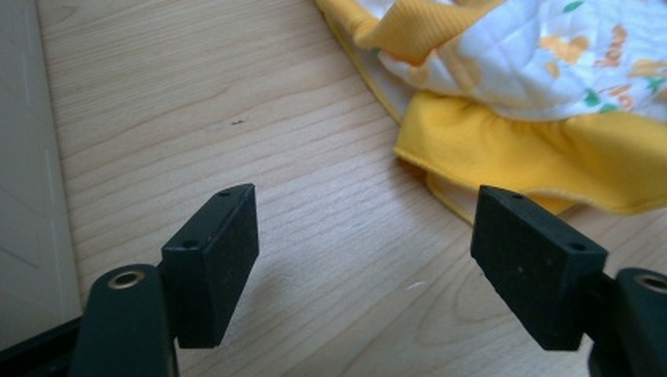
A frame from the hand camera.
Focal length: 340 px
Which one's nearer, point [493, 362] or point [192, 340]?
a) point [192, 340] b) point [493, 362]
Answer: a
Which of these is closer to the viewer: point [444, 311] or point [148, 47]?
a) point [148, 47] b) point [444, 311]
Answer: b
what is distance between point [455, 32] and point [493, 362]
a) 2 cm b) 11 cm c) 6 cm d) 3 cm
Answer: b
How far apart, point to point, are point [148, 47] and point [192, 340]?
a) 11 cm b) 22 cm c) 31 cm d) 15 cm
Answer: d
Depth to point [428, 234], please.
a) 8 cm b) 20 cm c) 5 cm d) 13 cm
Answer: d
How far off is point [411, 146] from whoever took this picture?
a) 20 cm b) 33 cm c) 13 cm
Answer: c
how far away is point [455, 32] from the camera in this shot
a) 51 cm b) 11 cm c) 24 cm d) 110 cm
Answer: b
